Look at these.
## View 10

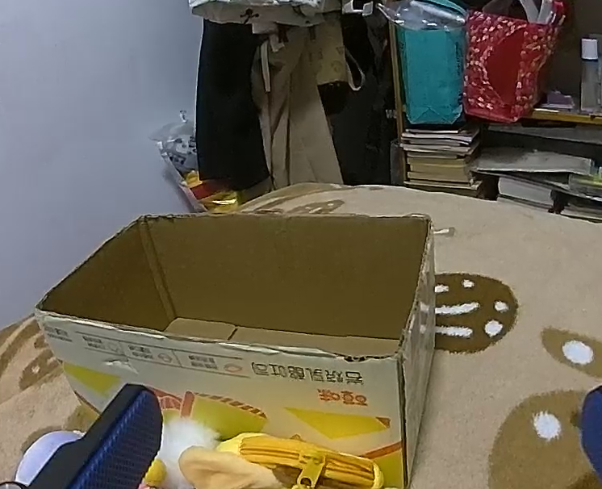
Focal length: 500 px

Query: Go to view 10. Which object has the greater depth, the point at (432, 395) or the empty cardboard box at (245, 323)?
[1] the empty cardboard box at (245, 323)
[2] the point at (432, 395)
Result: 1
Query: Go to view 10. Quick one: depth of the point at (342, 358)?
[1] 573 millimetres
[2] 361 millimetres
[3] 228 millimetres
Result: 3
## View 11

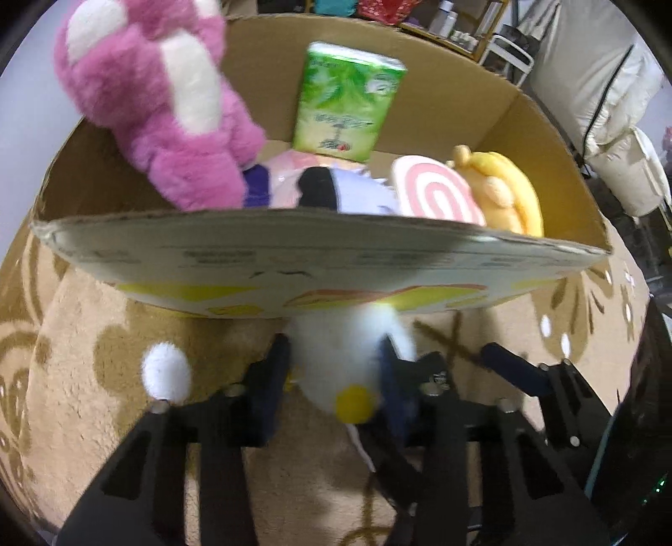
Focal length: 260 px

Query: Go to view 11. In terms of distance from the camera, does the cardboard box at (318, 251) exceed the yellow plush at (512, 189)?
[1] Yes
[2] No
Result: 2
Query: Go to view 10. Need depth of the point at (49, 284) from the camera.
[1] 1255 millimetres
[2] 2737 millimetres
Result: 1
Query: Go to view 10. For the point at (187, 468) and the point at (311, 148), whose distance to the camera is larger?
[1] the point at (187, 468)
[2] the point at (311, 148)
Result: 2
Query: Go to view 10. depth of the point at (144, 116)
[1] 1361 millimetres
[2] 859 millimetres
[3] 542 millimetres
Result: 1
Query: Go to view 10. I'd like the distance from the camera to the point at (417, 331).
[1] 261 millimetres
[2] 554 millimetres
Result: 1
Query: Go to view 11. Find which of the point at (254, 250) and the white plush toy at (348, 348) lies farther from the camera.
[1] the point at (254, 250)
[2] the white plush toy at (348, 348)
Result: 2
